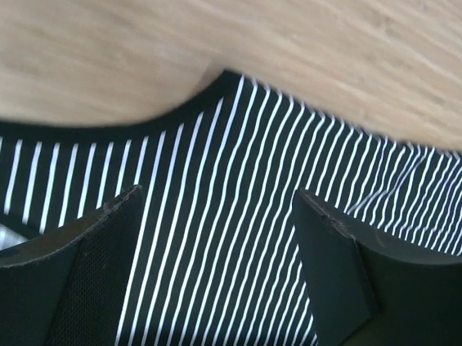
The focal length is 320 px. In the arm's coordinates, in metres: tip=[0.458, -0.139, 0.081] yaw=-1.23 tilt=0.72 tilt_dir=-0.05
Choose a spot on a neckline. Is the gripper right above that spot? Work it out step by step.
Neckline: pixel (15, 130)
Going straight down, the gripper lands at: (188, 160)
Error right in the picture ≈ -0.096 m
Error up in the picture ≈ 0.025 m
Picture right, in the arm's axes = (cos(yaw), sin(yaw)) = (cos(-1.23), sin(-1.23)) = (0.334, -0.942)
Picture up, in the arm's axes = (-sin(yaw), cos(yaw)) = (0.942, 0.334)
Move = error right * picture right + error up * picture up = -0.096 * (0.334, -0.942) + 0.025 * (0.942, 0.334) = (-0.009, 0.099) m
Target = tip + move = (0.458, -0.139) + (-0.009, 0.099) = (0.449, -0.040) m
Distance to move = sqrt((-0.009)^2 + 0.099^2) = 0.099 m
Lined up (within 0.02 m)? 0.099 >= 0.02, so no
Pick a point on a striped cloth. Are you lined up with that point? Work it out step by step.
Striped cloth: pixel (220, 164)
Going straight down, the gripper lands at: (188, 160)
Error right in the picture ≈ 0.021 m
Error up in the picture ≈ -0.003 m
Picture right, in the arm's axes = (cos(yaw), sin(yaw)) = (cos(-1.23), sin(-1.23)) = (0.334, -0.942)
Picture up, in the arm's axes = (-sin(yaw), cos(yaw)) = (0.942, 0.334)
Move = error right * picture right + error up * picture up = 0.021 * (0.334, -0.942) + (-0.003) * (0.942, 0.334) = (0.004, -0.021) m
Target = tip + move = (0.458, -0.139) + (0.004, -0.021) = (0.462, -0.160) m
Distance to move = sqrt(0.004^2 + (-0.021)^2) = 0.021 m
Lined up (within 0.02 m)? 0.021 >= 0.02, so no
